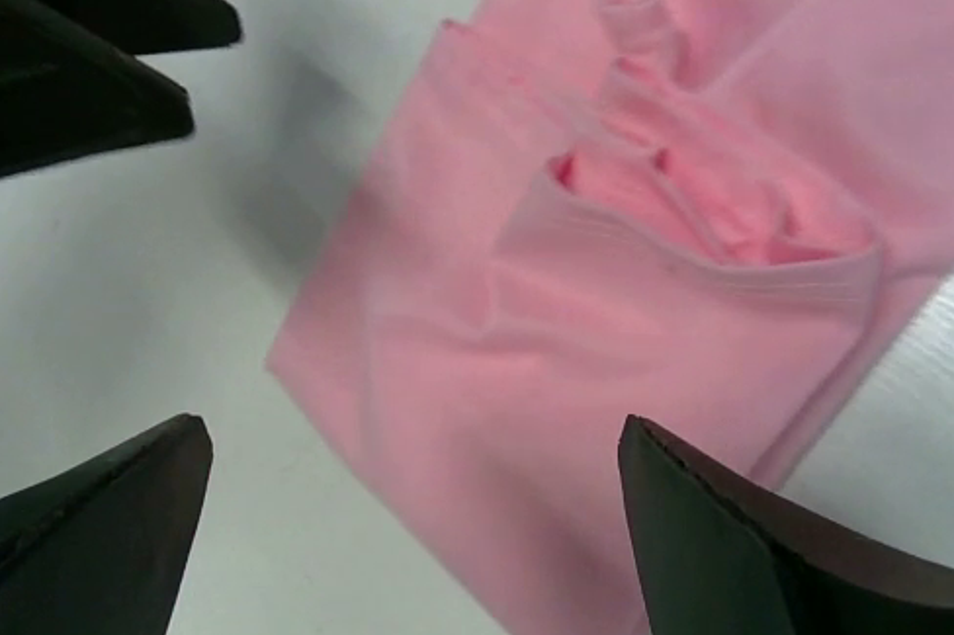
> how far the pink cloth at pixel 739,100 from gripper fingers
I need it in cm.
18 cm
